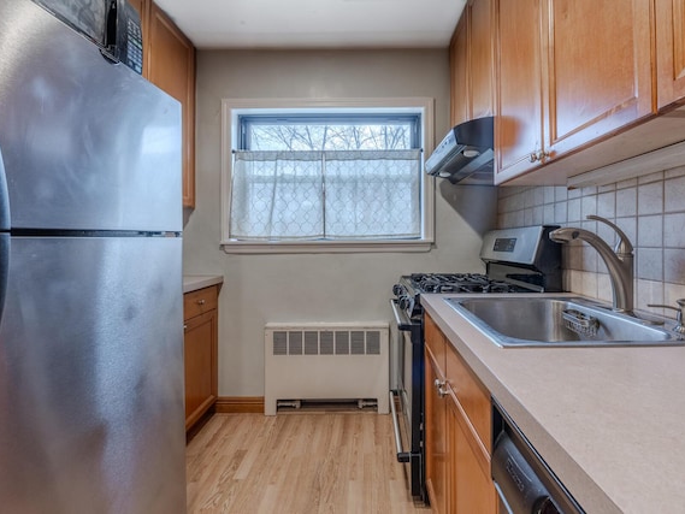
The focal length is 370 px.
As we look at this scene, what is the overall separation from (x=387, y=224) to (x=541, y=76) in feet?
4.69

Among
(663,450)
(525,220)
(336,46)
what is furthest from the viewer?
(336,46)

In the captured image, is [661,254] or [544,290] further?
[544,290]

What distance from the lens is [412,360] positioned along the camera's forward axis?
5.21 ft

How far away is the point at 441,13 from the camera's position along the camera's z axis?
2054mm

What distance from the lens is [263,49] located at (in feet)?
8.10

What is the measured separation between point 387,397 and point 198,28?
2.55m

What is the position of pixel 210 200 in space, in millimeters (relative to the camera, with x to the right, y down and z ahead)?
(-886, -380, 2547)

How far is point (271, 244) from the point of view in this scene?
252 cm

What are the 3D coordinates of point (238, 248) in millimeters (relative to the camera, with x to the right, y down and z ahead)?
(-688, -56, 2527)

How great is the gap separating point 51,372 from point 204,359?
5.32 ft

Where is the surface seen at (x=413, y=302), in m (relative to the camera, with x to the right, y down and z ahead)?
(0.30, 0.19, 1.58)

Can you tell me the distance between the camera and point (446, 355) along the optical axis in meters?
1.15

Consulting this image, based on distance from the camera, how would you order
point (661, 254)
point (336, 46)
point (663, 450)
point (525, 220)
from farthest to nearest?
point (336, 46) > point (525, 220) > point (661, 254) > point (663, 450)

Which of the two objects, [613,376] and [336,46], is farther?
[336,46]

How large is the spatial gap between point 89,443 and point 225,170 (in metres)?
1.92

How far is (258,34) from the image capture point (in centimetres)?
229

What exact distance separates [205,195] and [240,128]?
21.3 inches

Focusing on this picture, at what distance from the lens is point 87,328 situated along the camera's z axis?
88 cm

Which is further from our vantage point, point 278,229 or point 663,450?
point 278,229

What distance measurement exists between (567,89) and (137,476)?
5.31ft

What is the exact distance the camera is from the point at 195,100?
2.52m

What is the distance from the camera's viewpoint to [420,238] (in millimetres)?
2492
